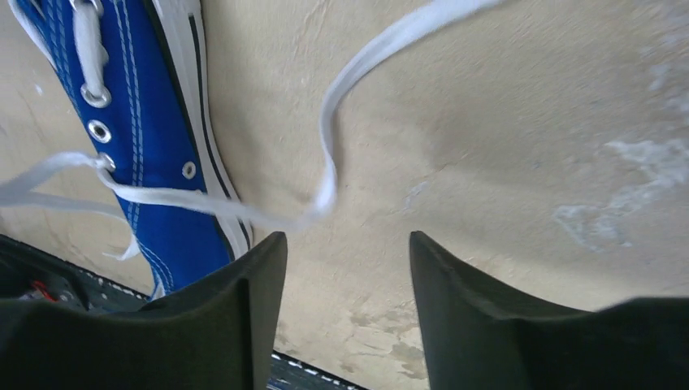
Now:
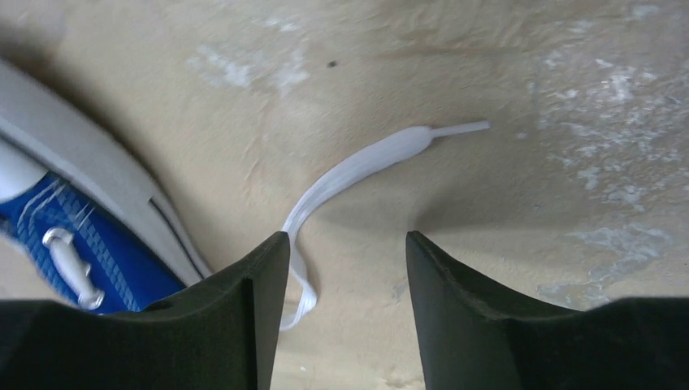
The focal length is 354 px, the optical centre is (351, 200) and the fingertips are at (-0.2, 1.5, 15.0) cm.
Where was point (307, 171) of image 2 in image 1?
[377, 19]
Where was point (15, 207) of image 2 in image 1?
out of view
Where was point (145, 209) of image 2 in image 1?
[183, 19]
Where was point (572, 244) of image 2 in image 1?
[609, 156]
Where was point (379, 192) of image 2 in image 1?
[443, 59]
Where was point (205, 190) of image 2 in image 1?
[253, 24]
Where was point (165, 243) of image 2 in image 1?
[186, 59]
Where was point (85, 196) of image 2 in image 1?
out of view
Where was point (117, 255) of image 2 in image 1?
[139, 59]
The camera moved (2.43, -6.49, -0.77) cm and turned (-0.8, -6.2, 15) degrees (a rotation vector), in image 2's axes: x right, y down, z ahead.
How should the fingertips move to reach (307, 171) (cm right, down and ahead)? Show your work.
In image 1: (377, 19)
Lens distortion: small
Without the rotation = (377, 19) rotated by (0.8, 6.2, -15) degrees = (366, 6)
Disparity in y = 6 - 171 = -165 px
Pixels from centre = 6 - 200 = -194 px
Depth = (focal length * move down - pixels from centre * move ahead) / disparity = (354 * (-6.49) - (-194) * (-0.77)) / (-165) = (-2297.46 - 149.38) / (-165) = -2446.84 / (-165) = 14.8 cm
Right of the camera = (x - centre x) * depth / focal length = (307 - 351) * 14.8 / 354 = -1.8 cm
Down from the camera = (y - centre y) * depth / focal length = (171 - 200) * 14.8 / 354 = -1.2 cm
Offset = (right, down, depth) - fingertips = (-1.8, -1.2, 14.8) - (-0.2, 1.5, 15.0) = (-1.6, -2.7, -0.2) cm
Between the fingers? no
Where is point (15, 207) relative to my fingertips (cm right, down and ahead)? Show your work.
In image 1: out of view, so can't triangulate
Depth by eye ≈ 13.8 cm
Right of the camera ≈ -13.3 cm
Down from the camera ≈ 0.3 cm
Offset = (right, down, depth) - fingertips = (-13.3, 0.3, 13.8) - (-0.2, 1.5, 15.0) = (-13.1, -1.2, -1.2) cm
Between the fingers? no
